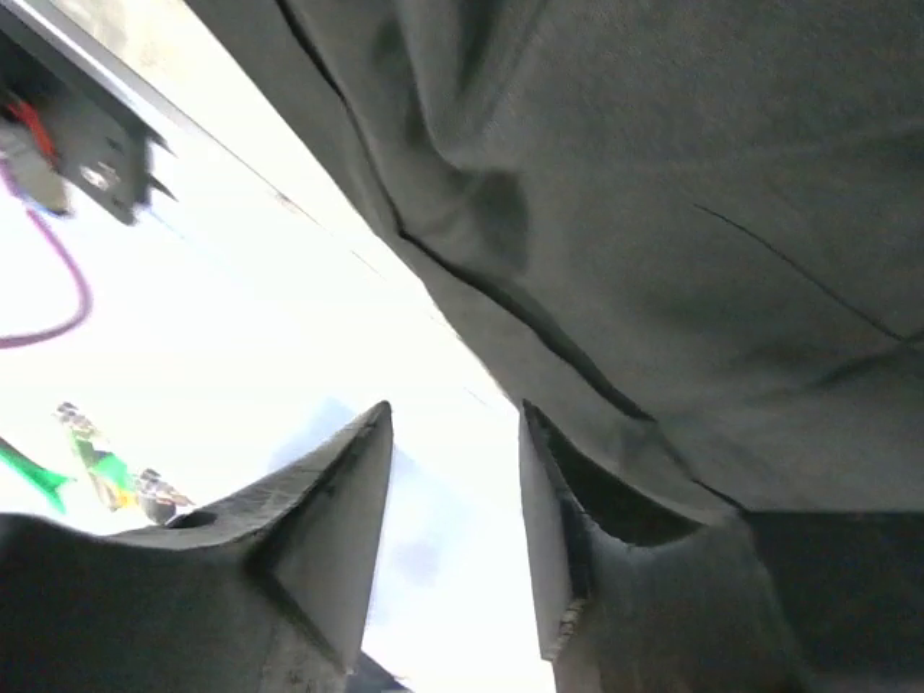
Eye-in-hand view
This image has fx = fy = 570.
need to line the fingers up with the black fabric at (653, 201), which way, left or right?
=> right
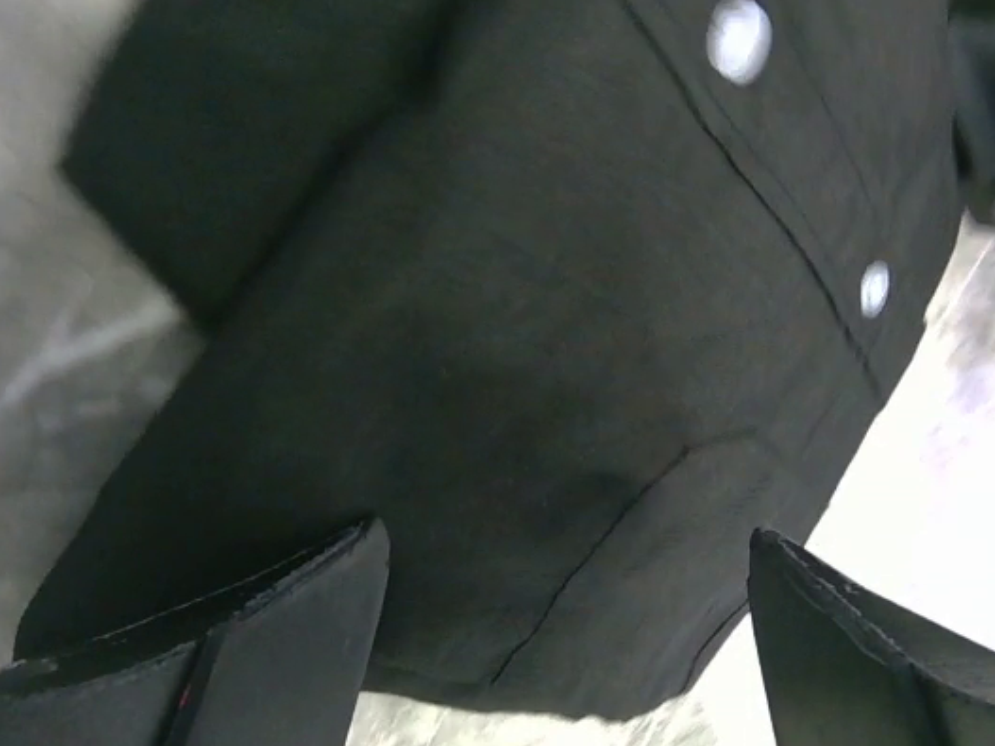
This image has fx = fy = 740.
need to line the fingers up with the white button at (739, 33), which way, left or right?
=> right
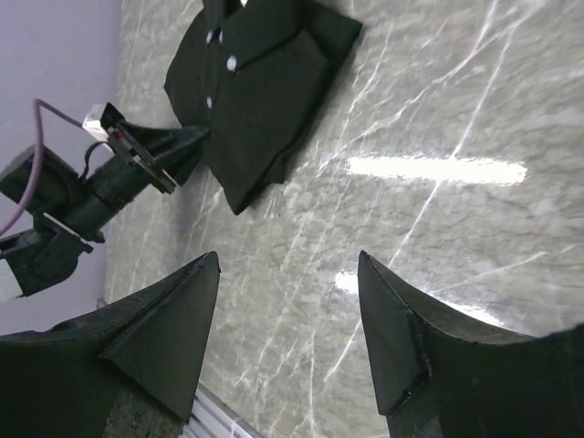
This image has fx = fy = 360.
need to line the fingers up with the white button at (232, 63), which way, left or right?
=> left
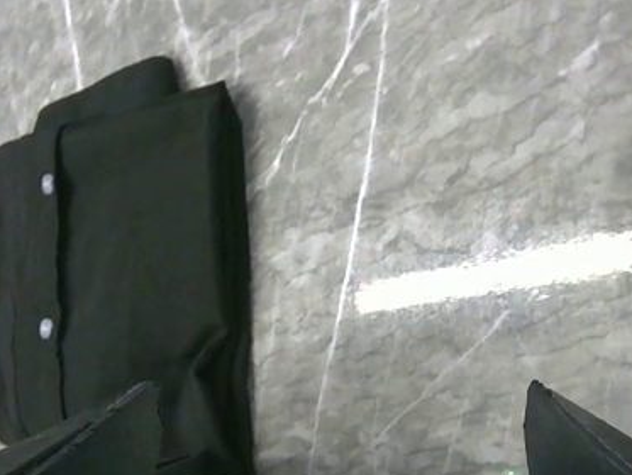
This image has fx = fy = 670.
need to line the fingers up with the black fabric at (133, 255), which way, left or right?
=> left
